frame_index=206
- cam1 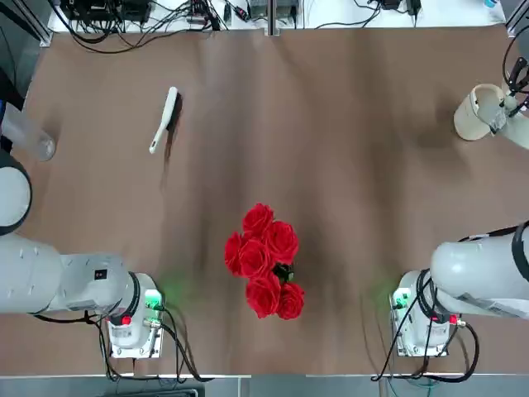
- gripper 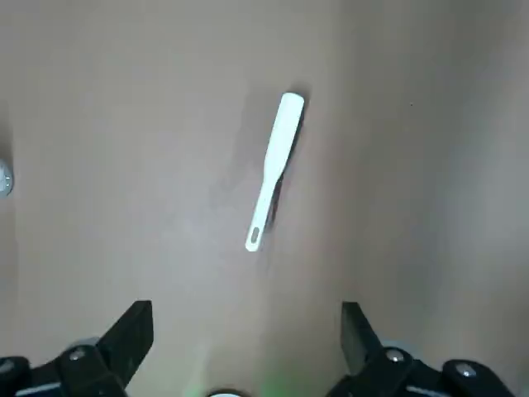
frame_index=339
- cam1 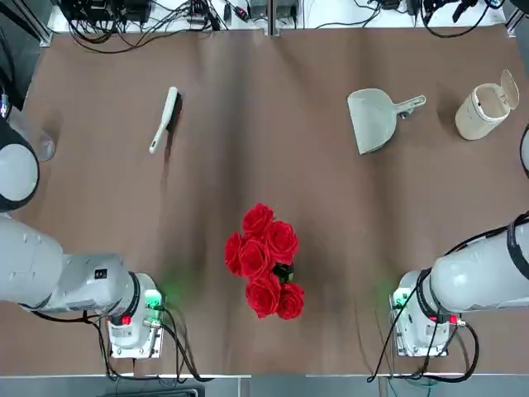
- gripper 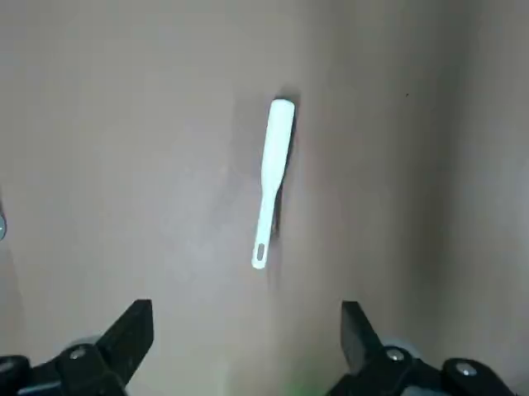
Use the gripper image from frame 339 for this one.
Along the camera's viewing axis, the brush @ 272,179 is fifty-four centimetres out.
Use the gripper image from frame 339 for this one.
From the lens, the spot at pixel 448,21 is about fifty-two centimetres away.
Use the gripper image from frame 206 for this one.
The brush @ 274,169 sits fifty-six centimetres from the camera.
